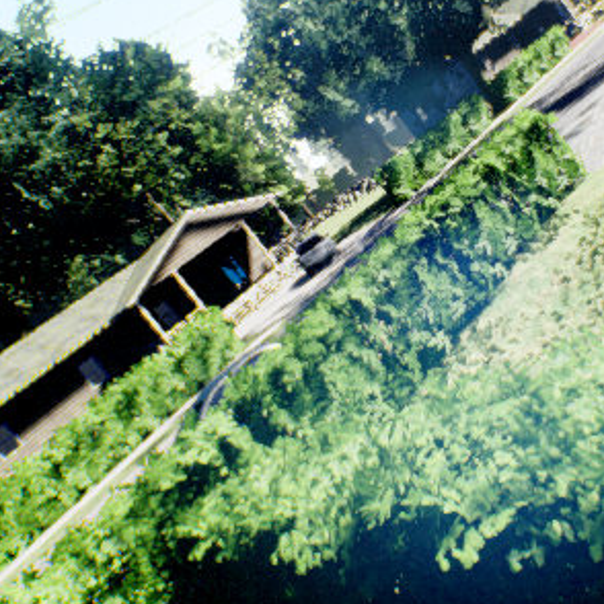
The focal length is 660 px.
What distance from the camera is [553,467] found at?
10.2ft

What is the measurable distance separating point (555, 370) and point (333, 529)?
6.43ft

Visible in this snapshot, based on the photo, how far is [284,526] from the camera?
244 inches

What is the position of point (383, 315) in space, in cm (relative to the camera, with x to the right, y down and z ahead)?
(145, 21, 1161)

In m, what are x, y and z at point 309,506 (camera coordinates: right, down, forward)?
(0.11, 1.52, 5.45)

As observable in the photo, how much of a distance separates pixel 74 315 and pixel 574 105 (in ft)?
106

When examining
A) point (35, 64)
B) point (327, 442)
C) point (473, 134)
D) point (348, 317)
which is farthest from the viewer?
point (35, 64)

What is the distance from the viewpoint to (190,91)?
200 ft

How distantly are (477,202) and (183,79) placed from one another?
2399 inches

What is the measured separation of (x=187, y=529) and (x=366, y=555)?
10.2 ft

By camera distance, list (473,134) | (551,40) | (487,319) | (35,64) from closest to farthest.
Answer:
(487,319) → (473,134) → (551,40) → (35,64)

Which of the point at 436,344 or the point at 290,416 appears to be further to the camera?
the point at 436,344

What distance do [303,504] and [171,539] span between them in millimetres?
3886

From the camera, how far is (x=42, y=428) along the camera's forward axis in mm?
38796

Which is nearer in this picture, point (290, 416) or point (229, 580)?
point (229, 580)

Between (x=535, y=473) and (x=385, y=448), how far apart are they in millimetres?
1558

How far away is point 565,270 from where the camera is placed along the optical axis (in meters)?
9.32

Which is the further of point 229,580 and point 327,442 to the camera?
point 229,580

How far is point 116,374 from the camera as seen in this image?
4077 centimetres

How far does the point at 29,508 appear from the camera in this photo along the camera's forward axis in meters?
23.9

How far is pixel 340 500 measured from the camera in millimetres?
4765

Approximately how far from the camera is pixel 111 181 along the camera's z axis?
191ft

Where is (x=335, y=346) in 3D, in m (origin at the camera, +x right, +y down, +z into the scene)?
(0.55, 0.61, 10.07)
